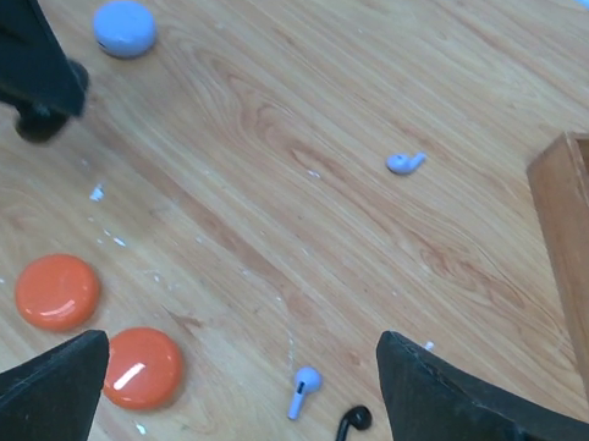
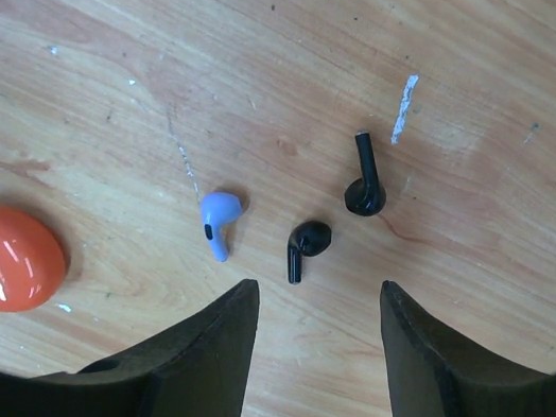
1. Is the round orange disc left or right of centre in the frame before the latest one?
Left
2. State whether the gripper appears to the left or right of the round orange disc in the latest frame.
Right
